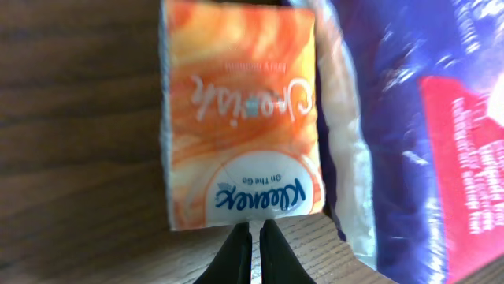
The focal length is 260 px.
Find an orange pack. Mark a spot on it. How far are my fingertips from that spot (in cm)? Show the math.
Where the fingertips would meet: at (251, 233), depth ≈ 9.5 cm
Orange pack: at (240, 146), depth ≈ 7.8 cm
Ahead = object depth - fingertip depth = 7.8 - 9.5 = -1.7 cm
Right of the fingertips ≈ -0.3 cm
Down from the fingertips ≈ -3.3 cm
Total distance = √(ahead² + right² + down²) = √((-1.7)² + (-0.3)² + (-3.3)²) = 3.7 cm
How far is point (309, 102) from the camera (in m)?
0.082
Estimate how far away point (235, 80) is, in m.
0.076
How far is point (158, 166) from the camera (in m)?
0.100
